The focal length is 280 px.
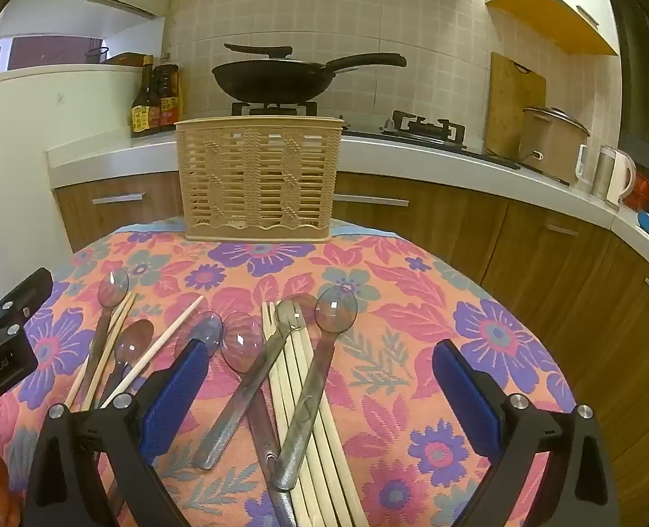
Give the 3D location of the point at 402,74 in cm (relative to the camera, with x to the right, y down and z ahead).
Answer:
(28.4, -68.5, 79.7)

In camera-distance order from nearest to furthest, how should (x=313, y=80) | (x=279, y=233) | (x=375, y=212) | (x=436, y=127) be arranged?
(x=279, y=233) < (x=375, y=212) < (x=313, y=80) < (x=436, y=127)

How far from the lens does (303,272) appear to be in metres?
0.276

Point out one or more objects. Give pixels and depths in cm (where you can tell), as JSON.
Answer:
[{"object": "flowered cloth", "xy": [436, 336]}, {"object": "rice cooker", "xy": [552, 143]}, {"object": "beige slotted utensil basket", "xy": [259, 179], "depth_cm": 28.3}]

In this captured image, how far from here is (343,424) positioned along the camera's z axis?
0.146 meters

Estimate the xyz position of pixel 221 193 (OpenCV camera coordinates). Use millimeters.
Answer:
(-116, -79, 287)

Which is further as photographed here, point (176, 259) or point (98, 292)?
point (176, 259)

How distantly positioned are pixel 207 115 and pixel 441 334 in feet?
3.382

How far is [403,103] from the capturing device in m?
0.856

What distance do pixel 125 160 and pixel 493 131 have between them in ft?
3.880

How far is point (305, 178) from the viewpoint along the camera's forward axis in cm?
28.9

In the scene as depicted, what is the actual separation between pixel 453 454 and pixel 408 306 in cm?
14.2

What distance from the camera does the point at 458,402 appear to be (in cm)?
7.9

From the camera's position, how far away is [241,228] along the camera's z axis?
31.1 cm

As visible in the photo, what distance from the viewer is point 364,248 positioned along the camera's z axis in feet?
1.076

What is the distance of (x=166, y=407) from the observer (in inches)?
2.62

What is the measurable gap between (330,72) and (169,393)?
26.74 inches

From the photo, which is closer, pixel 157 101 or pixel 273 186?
pixel 273 186
